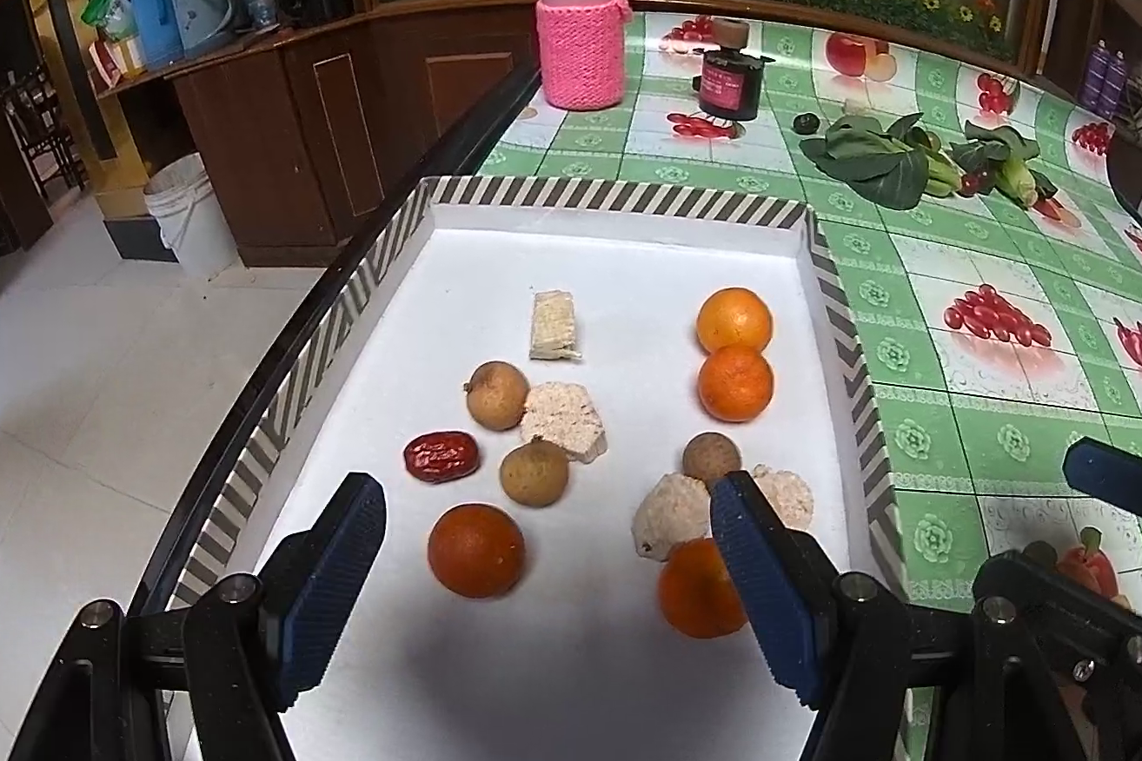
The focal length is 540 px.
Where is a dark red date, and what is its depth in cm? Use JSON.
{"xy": [440, 456], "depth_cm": 19.3}
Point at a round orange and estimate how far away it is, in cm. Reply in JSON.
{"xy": [734, 377], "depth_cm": 19.7}
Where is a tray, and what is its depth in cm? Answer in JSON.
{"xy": [541, 738], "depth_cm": 12.9}
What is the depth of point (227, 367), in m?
1.307
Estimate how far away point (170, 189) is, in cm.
139.9
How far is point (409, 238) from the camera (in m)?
0.287
